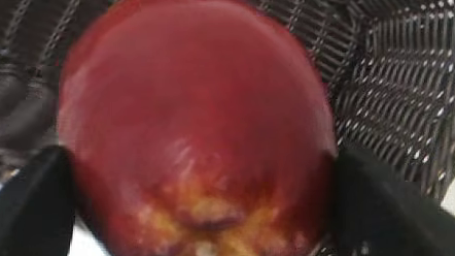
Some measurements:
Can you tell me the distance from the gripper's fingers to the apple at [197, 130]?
0.029 meters
